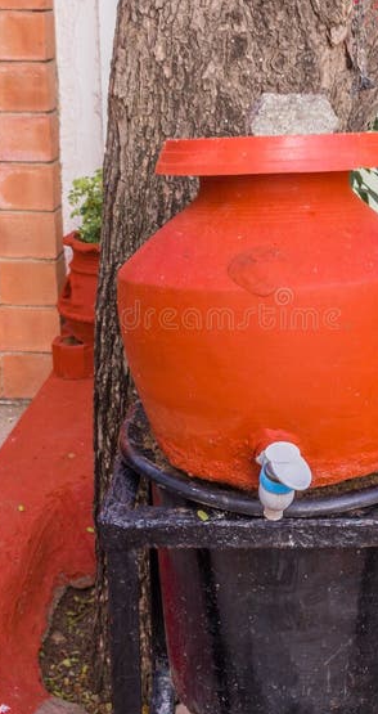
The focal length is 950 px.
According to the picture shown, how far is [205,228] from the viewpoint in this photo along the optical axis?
3.89 ft

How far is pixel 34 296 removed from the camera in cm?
310

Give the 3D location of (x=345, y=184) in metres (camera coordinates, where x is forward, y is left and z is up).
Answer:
(1.22, -0.20, 0.22)

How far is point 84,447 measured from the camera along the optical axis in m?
2.44

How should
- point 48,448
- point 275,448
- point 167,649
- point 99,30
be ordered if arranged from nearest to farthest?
point 275,448 → point 167,649 → point 48,448 → point 99,30

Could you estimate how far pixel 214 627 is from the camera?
1327 mm

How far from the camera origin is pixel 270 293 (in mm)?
1081

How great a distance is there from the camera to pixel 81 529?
2263mm

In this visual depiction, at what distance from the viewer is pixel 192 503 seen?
1.27 metres

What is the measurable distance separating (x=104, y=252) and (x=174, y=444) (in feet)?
2.02

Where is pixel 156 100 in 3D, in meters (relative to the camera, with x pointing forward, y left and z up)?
(1.64, 0.06, 0.44)

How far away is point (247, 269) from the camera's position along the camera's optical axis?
1102 millimetres

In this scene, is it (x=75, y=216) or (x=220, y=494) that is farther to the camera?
(x=75, y=216)

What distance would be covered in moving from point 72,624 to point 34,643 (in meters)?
0.15

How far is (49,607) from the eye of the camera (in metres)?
2.18

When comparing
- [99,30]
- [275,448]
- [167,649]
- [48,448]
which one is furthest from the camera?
[99,30]

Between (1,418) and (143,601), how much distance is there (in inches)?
55.5

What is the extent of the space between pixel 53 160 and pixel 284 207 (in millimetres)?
1957

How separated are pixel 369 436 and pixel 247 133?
0.62 meters

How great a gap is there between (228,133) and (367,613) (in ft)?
2.67

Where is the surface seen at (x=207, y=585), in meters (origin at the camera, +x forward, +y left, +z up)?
(1.31, -0.03, -0.31)

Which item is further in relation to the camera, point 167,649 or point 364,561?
point 167,649

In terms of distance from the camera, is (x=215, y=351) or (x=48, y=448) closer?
(x=215, y=351)
